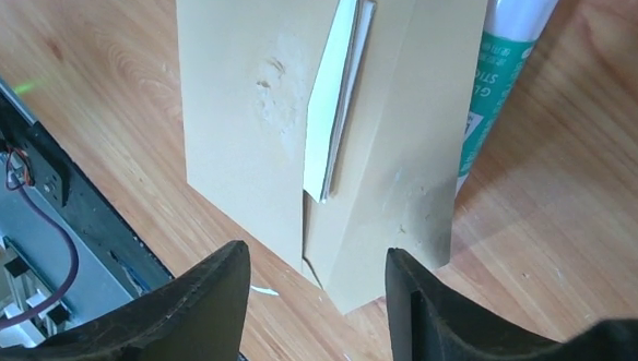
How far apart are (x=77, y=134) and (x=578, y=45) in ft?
1.169

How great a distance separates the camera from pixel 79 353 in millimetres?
67

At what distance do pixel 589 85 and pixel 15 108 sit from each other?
1.508ft

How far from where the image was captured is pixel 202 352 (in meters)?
0.097

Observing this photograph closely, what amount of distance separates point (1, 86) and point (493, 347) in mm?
481

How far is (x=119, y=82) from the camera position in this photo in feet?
0.934

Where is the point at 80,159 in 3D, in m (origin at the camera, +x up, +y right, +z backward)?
(0.017, -0.197, -0.393)

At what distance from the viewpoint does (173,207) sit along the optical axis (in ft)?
1.077

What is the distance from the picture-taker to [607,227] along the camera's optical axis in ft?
0.457

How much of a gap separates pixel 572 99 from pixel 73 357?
0.131m

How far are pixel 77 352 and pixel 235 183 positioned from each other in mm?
193

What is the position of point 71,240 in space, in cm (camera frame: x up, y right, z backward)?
(-6.2, -25.2, -48.1)

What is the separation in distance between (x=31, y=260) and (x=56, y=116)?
1.610 feet

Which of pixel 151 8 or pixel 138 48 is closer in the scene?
pixel 151 8

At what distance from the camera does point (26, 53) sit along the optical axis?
35.1 centimetres

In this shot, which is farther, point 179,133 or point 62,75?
point 62,75

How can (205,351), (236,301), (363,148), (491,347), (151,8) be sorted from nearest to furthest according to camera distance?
(491,347) < (205,351) < (236,301) < (363,148) < (151,8)

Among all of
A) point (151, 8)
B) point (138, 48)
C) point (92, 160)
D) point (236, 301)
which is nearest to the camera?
point (236, 301)

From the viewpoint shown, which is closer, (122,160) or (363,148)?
(363,148)

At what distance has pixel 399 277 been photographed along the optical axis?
113 millimetres

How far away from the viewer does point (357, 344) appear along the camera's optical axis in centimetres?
26.7

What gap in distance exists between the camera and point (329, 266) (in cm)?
24.3

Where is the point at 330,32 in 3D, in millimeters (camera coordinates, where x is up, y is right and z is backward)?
(52, 4, -166)
